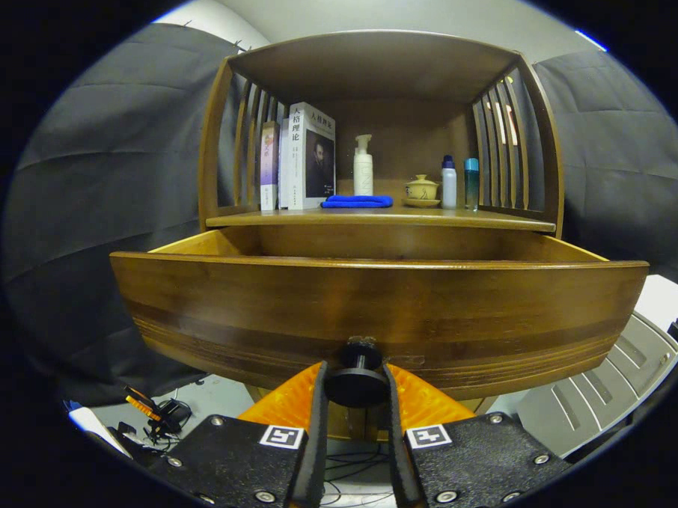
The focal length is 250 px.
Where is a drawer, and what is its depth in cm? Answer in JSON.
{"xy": [378, 306], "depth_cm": 13.4}
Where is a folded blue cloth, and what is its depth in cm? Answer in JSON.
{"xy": [356, 201], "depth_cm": 48.9}
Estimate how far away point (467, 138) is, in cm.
54.9
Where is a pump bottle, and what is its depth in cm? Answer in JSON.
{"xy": [362, 167], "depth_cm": 52.0}
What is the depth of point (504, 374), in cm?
14.3
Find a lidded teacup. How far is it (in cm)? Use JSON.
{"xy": [422, 189], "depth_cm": 49.8}
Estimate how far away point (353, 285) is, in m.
0.132
